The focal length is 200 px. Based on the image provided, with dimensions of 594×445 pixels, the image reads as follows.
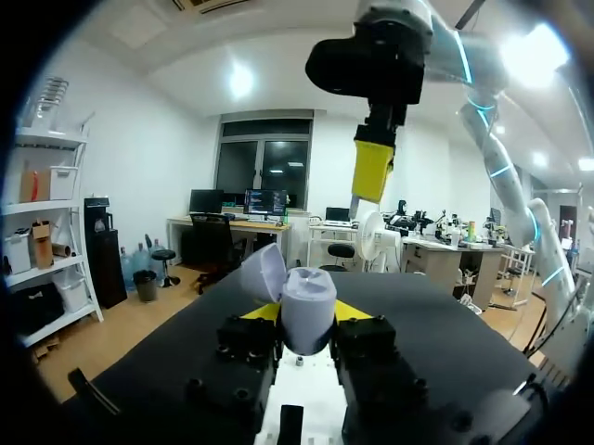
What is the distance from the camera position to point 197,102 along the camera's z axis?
2.173m

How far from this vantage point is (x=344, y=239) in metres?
2.443

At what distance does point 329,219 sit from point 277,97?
1.931 metres

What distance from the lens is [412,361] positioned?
0.217m

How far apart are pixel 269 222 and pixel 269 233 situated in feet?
1.145

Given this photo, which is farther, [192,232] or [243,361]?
[192,232]

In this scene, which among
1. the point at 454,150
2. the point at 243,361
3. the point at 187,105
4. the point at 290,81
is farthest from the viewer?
the point at 454,150

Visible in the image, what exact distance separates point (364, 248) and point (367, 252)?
3.8 cm

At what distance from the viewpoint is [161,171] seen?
1990 mm

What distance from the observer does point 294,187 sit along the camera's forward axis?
3023 millimetres

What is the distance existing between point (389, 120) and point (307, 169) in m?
2.916

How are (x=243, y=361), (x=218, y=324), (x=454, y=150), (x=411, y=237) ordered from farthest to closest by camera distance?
(x=454, y=150)
(x=411, y=237)
(x=218, y=324)
(x=243, y=361)

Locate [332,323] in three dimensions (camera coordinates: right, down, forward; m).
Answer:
(0.014, 0.050, 0.092)

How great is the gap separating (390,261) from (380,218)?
45.39 inches

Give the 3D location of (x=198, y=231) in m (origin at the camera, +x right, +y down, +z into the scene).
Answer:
(-1.075, 0.045, 1.742)

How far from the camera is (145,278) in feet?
4.399

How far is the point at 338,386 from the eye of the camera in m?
0.180

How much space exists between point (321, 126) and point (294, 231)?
5.560ft

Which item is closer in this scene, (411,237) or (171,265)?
(411,237)

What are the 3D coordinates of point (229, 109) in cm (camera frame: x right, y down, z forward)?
(-124.7, -191.9, 260.9)

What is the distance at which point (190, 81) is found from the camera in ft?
5.230

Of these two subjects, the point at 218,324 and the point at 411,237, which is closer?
the point at 218,324

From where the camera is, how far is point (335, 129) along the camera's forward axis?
2.764 meters
